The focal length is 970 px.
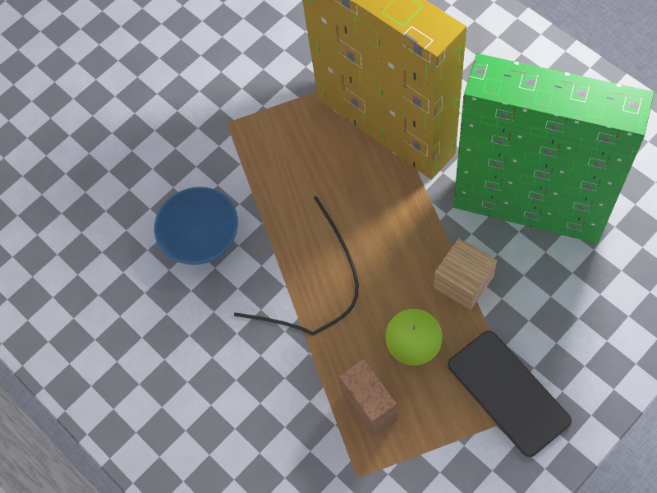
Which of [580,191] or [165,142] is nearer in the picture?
[580,191]

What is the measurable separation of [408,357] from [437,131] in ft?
0.893

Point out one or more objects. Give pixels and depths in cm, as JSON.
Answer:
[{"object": "phone", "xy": [509, 393], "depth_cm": 113.4}, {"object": "cube", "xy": [465, 274], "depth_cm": 115.0}, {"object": "box", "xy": [546, 146], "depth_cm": 104.4}]

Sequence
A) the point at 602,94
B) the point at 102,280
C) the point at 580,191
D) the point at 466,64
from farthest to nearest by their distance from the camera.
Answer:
the point at 466,64
the point at 102,280
the point at 580,191
the point at 602,94

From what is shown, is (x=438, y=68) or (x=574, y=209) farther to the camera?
(x=574, y=209)

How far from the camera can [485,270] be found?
3.773 feet

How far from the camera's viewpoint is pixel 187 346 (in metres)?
1.197

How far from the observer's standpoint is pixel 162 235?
123.7cm

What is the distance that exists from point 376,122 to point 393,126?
35mm

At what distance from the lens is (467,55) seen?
1339 millimetres

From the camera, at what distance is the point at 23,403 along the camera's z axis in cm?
217.7

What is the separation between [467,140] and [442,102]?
0.060 m

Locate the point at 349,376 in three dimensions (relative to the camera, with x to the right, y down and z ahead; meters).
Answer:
(0.023, 0.146, 1.088)

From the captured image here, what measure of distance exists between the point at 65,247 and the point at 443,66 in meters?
0.553

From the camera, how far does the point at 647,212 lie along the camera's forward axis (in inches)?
48.15

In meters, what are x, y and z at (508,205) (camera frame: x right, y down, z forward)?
(0.221, -0.051, 1.191)

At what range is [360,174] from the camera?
127.6 cm

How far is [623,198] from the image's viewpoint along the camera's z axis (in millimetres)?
1233
